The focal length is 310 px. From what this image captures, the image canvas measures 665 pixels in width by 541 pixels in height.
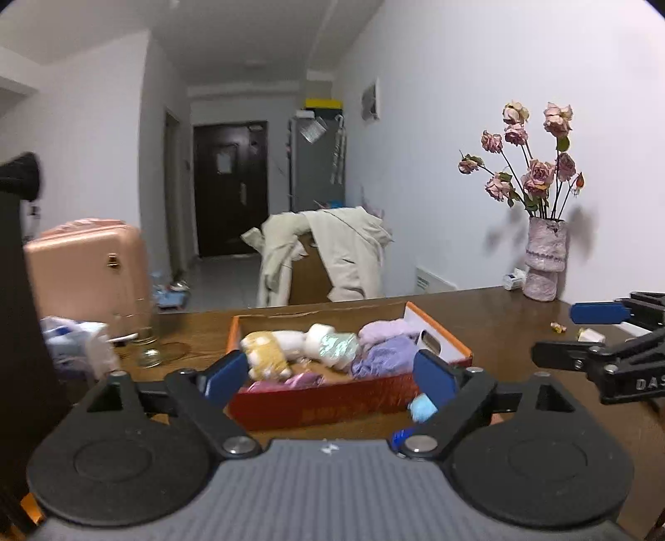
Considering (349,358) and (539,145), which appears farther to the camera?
(539,145)

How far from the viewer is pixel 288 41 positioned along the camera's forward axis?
2662 millimetres

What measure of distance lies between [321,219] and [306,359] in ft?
2.85

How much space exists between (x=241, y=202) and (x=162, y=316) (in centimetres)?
424.3

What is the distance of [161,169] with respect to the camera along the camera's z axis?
115.09 inches

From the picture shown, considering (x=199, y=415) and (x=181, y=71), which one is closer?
(x=199, y=415)

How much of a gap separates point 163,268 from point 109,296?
291.2cm

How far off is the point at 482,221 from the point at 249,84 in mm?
4199

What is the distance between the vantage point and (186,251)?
4107mm

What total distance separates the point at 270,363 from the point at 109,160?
2.79m

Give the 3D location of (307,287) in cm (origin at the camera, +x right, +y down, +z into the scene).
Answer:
(-10.2, 3.8, 129.5)

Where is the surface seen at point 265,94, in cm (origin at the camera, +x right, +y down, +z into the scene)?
(-102.6, -283.8, 412.8)

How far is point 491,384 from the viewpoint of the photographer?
0.09 meters

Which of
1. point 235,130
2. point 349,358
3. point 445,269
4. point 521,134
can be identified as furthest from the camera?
point 235,130

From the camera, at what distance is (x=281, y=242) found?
1.24 m

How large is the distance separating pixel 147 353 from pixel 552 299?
1.05 metres

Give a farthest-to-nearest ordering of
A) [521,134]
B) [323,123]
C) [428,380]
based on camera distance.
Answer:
[323,123] → [521,134] → [428,380]

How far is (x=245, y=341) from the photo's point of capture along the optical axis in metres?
0.48

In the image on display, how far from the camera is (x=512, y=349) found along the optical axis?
1.737 feet

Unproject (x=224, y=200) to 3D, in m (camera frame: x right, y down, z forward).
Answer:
(-1.669, -1.211, 4.546)

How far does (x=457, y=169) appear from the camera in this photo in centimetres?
128.9

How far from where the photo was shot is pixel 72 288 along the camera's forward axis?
17.69 inches

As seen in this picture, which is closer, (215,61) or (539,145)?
(539,145)
